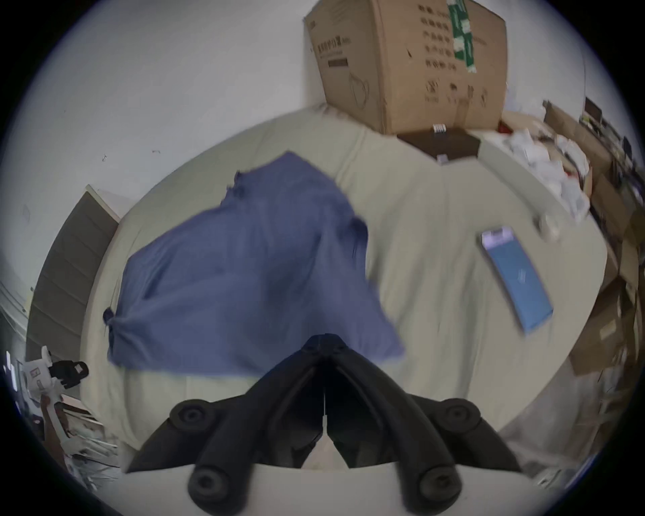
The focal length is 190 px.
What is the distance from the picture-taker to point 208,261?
29.5 cm

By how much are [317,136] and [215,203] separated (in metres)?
0.338

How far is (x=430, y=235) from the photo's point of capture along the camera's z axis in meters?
0.236

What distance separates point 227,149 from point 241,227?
55.2cm

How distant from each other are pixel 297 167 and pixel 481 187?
1.258 feet

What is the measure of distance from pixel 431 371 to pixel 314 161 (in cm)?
43.0

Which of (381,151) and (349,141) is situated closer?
(381,151)

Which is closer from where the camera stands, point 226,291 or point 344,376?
point 344,376

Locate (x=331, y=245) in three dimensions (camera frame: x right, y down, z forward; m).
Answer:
(0.012, -0.017, 0.249)

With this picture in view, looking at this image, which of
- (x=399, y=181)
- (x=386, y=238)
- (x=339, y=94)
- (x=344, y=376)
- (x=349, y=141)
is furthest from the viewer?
(x=339, y=94)

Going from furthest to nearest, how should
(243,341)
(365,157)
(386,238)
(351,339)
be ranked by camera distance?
1. (365,157)
2. (386,238)
3. (243,341)
4. (351,339)

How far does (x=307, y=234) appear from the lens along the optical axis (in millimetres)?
272

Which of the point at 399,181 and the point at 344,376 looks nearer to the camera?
the point at 344,376

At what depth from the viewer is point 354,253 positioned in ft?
0.791

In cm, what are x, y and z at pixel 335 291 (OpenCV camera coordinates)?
(1.5, 3.8, 21.3)

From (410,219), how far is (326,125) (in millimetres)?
474

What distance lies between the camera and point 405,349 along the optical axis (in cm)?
17.0

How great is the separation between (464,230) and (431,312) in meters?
0.140

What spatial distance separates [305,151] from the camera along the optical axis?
43.4 cm

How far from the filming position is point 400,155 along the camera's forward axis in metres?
0.353

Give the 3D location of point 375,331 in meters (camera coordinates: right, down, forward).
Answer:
(0.054, 0.075, 0.183)

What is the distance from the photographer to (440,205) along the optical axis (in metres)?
0.260

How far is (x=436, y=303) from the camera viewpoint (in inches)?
7.39
